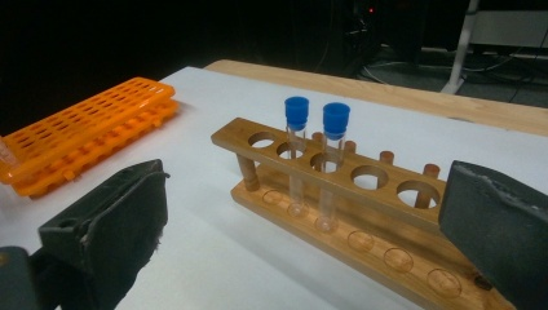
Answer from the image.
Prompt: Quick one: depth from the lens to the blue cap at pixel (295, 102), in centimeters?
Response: 18.4 centimeters

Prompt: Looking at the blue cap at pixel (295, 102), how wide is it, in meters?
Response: 0.013 meters

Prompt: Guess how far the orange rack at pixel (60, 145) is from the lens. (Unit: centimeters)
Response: 35.4 centimeters

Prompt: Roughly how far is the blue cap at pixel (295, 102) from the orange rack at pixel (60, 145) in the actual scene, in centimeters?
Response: 33.3 centimeters

